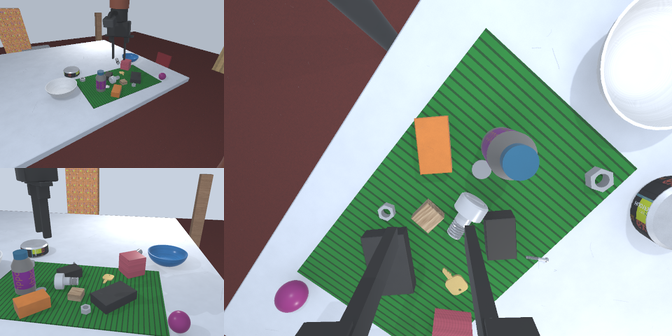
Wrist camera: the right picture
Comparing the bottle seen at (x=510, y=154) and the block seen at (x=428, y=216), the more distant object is the block.
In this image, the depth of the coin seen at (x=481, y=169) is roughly twenty-nine centimetres.
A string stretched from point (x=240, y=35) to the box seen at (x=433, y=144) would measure one hundred forty-two centimetres.
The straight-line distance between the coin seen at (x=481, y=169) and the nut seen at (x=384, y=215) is fourteen centimetres.
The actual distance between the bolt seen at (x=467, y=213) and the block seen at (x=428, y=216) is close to five centimetres.
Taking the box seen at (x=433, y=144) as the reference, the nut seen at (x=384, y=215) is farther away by five centimetres.
